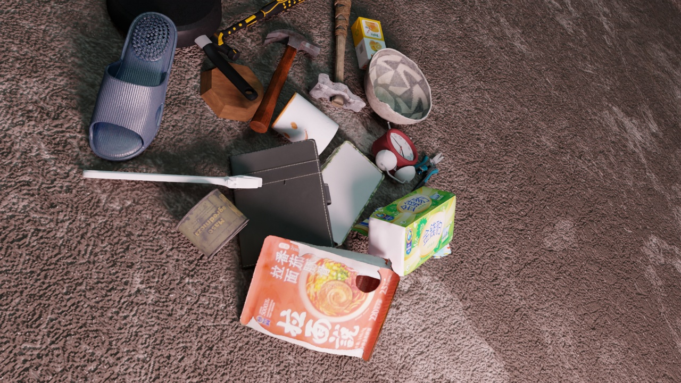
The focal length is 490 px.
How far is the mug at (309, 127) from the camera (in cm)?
93.9
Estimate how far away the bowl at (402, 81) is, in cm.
108.1
